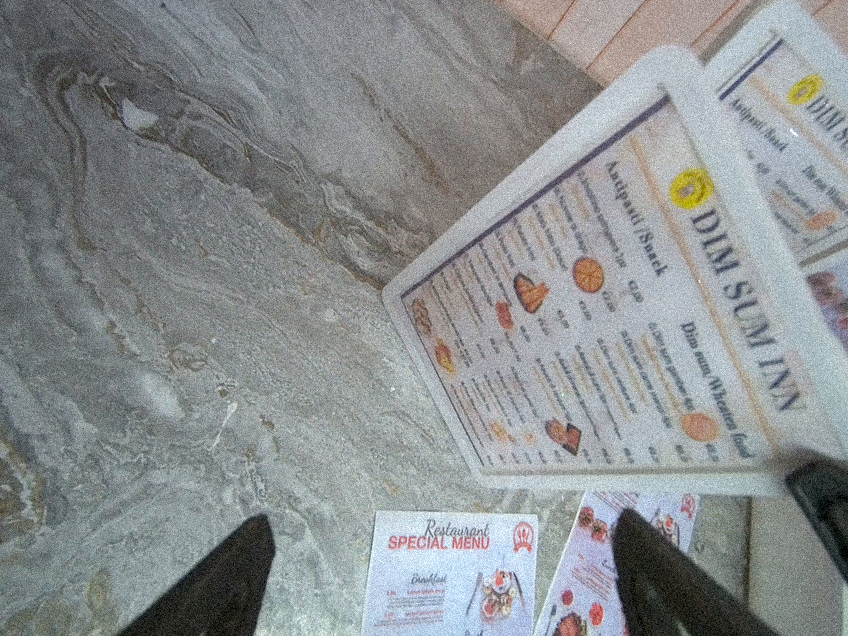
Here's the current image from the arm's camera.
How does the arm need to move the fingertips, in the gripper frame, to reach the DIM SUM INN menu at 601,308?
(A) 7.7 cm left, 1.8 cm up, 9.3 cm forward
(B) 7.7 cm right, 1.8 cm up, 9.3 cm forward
B
